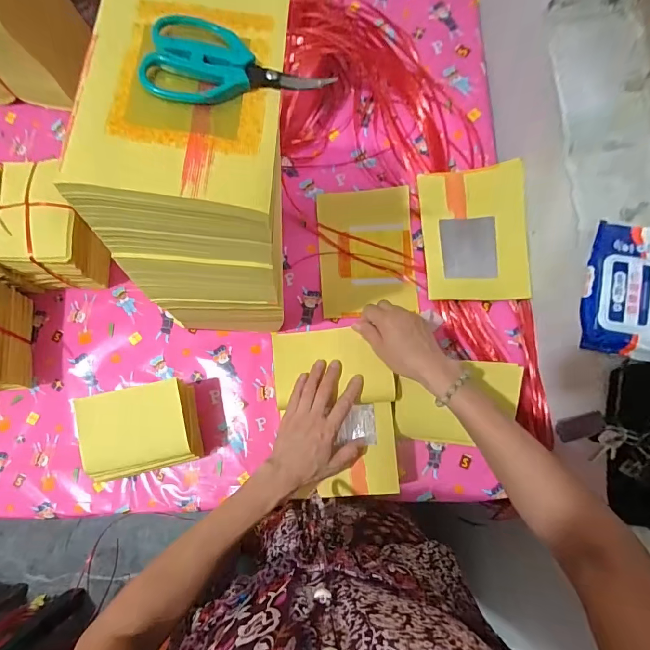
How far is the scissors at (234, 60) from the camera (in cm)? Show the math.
Edges: (152, 24), (334, 83)
Physical size parallel to the image plane ≈ 15.8 cm
Apparent size = √((334 − 152)² + (83 − 24)²) = 191 px
Focal length ≈ 380 px
Depth = focal length × physical size / apparent size = 380 × 15.8 / 191 = 31.4 cm
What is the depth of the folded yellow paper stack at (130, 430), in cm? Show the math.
Edges: (78, 443), (198, 417)
Physical size parallel to the image plane ≈ 19.9 cm
Apparent size = √((198 − 78)² + (443 − 417)²) = 123 px
Depth = focal length × physical size / apparent size = 380 × 19.9 / 123 = 61.5 cm
